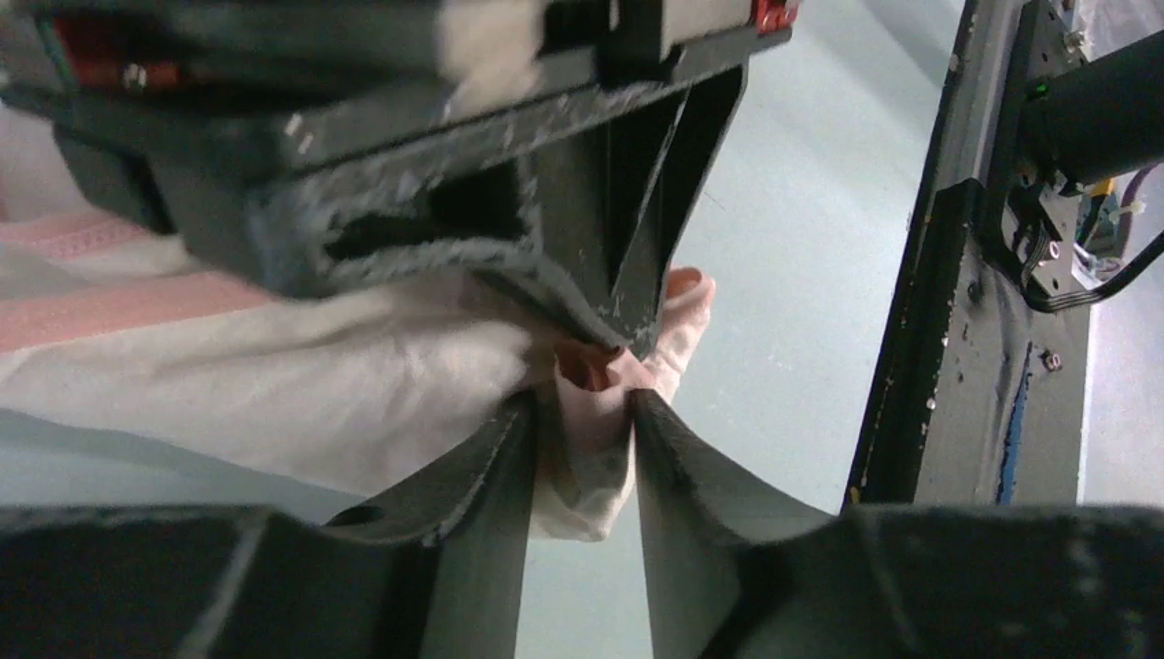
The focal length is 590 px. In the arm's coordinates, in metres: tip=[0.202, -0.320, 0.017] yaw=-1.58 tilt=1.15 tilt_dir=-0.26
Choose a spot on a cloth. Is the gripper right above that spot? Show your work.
Cloth: at (326, 391)
Where the gripper would land: (579, 405)
Error right in the picture ≈ -0.060 m
Error up in the picture ≈ 0.000 m
Picture right, in the arm's axes = (cos(yaw), sin(yaw)) = (cos(-1.58), sin(-1.58)) = (-0.009, -1.000)
Picture up, in the arm's axes = (-sin(yaw), cos(yaw)) = (1.000, -0.009)
Move = error right × picture right + error up × picture up = -0.060 × (-0.009, -1.000) + 0.000 × (1.000, -0.009) = (0.001, 0.060) m
Goal = tip + move = (0.202, -0.320) + (0.001, 0.060) = (0.203, -0.260) m
Distance to move = √(0.001² + 0.060²) = 0.060 m
Lined up (within 0.02 m)? 0.060 ≥ 0.02, so no
